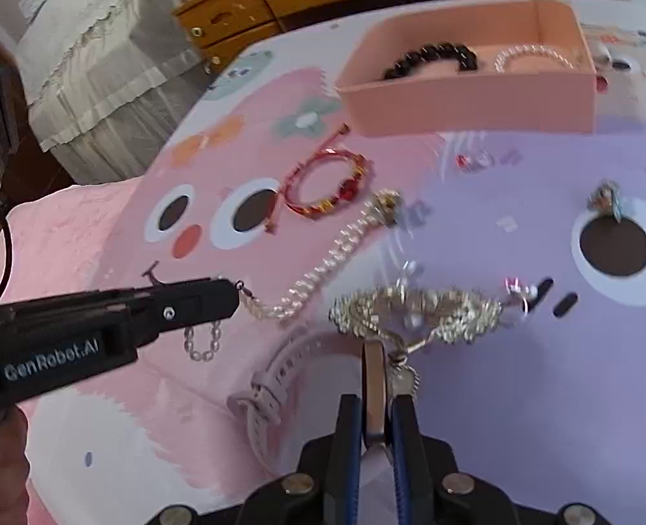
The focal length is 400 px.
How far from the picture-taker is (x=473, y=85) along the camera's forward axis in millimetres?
215

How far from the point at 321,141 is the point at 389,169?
7.9 centimetres

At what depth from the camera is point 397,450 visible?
3.51 inches

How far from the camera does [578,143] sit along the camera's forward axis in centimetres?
20.4

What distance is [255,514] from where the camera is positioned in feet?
0.214

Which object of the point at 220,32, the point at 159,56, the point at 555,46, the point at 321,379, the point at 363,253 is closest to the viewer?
the point at 321,379

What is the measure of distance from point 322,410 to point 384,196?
0.419 ft

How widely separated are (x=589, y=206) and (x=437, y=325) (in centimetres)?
11.6

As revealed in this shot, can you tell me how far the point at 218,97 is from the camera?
1.590ft

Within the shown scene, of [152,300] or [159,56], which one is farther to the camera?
[159,56]

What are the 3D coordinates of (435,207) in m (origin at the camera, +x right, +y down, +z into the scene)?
(0.065, -0.033, 0.226)

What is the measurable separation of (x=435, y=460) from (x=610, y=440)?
100 mm

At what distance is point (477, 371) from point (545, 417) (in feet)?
0.126

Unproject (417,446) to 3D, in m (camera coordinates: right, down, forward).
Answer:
(0.022, 0.044, 0.087)

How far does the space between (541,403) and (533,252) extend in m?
0.079

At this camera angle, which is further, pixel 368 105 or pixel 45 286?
pixel 45 286

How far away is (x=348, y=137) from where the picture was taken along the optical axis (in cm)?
30.2

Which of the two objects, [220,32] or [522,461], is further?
[220,32]

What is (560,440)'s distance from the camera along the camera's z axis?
0.131m

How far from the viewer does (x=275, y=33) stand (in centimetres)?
101.3

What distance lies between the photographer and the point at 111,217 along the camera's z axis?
2.472ft

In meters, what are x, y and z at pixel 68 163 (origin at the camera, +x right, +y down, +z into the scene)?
(-1.538, -0.618, 1.984)

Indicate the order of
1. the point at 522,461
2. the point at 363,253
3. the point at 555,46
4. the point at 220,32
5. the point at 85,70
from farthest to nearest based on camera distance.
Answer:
the point at 85,70 → the point at 220,32 → the point at 555,46 → the point at 363,253 → the point at 522,461
